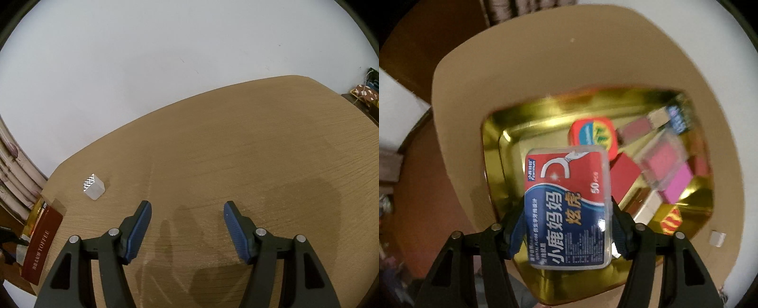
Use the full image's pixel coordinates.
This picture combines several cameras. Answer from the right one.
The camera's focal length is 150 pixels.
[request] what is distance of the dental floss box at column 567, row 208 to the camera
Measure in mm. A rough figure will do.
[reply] 96
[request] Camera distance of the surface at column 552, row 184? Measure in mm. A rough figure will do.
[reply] 101
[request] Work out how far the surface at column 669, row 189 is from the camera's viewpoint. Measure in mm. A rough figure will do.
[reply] 146
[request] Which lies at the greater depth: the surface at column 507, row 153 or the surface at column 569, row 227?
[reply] surface at column 507, row 153
